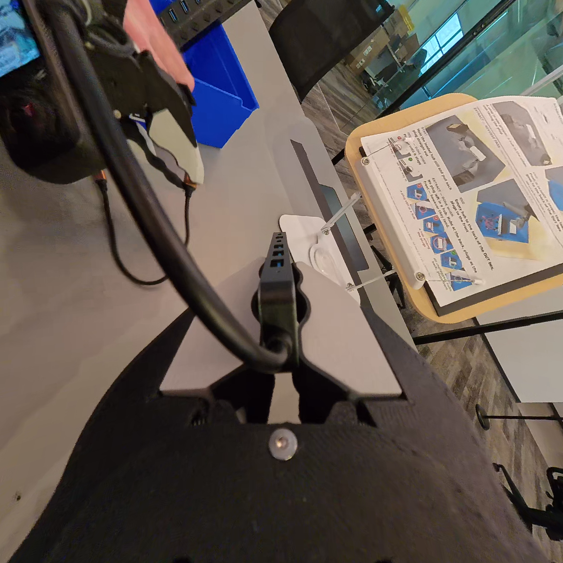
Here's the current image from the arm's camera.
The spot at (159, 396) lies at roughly 0.062 m from the camera.
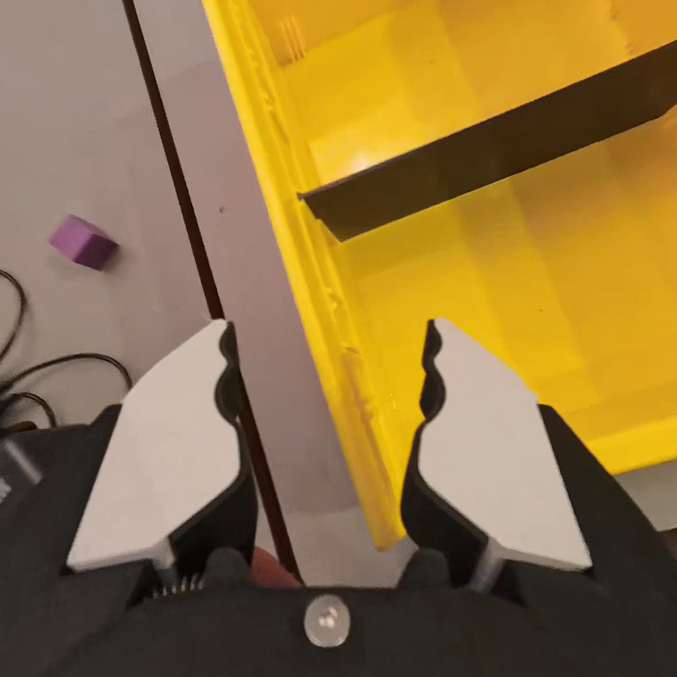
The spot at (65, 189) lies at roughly 0.291 m from the camera.
